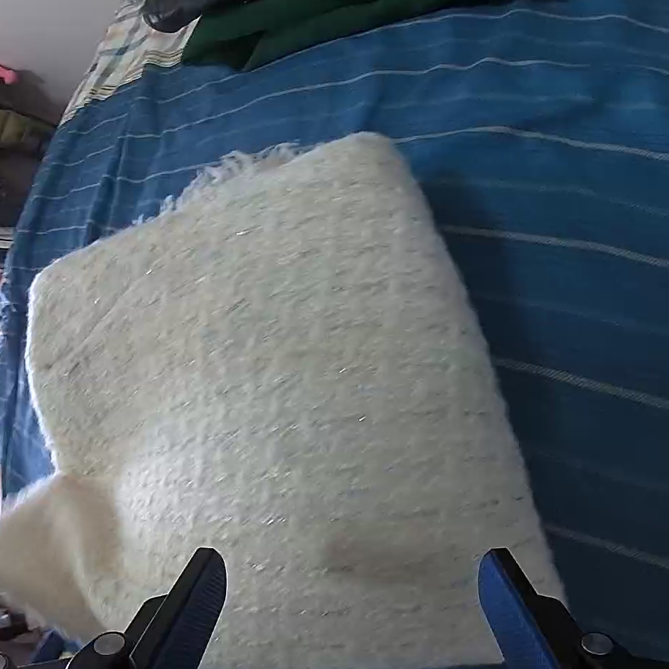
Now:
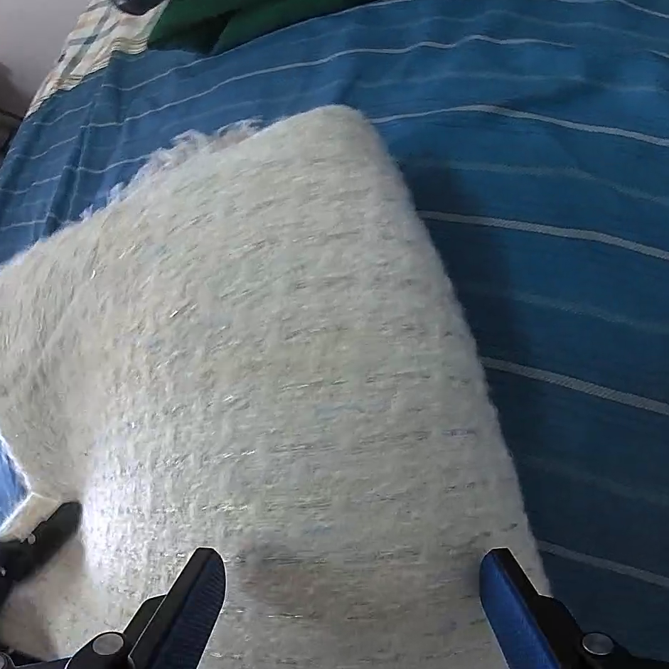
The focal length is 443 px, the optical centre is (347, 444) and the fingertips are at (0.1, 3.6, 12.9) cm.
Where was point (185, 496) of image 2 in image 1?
[234, 465]
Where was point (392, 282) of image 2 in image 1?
[416, 288]
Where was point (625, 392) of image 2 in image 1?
[620, 386]
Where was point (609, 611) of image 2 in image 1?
[607, 587]
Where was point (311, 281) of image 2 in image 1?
[348, 286]
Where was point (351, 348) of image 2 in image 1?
[381, 342]
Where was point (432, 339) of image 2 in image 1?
[450, 336]
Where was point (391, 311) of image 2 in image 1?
[415, 312]
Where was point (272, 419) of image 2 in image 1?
[314, 397]
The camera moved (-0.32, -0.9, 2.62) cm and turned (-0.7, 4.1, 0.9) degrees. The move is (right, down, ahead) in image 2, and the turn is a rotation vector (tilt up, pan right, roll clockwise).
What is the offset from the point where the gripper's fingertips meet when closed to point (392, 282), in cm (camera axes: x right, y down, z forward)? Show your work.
Match in image 1: (416, 288)
Lens distortion: too large to triangulate
Estimated depth ≈ 13.9 cm
Right of the camera ≈ 1.5 cm
Down from the camera ≈ -5.3 cm
Offset = (right, down, depth) - fingertips = (1.5, -5.3, 13.9) - (0.1, 3.6, 12.9) = (1.4, -8.9, 1.0) cm
Between the fingers? no
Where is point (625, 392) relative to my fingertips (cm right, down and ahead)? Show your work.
Match in image 1: (620, 386)
Lens distortion: large, but it has little effect on this depth
With the camera's turn undone = (620, 386) rotated by (0.7, -4.1, -0.9) degrees = (578, 379)
Parallax in x = 578 - 625 = -47 px
Pixels from centre = 578 - 347 = 231 px
Depth = (focal length · move right - pixels from centre · move ahead) / parallax = (443 · (-0.32) - 231 · 2.62) / (-47) = (-141.76 - 605.22) / (-47) = -746.98 / (-47) = 15.9 cm
Right of the camera ≈ 11.7 cm
Down from the camera ≈ -2.2 cm
Offset = (right, down, depth) - fingertips = (11.7, -2.2, 15.9) - (0.1, 3.6, 12.9) = (11.6, -5.8, 3.0) cm
Between the fingers? no
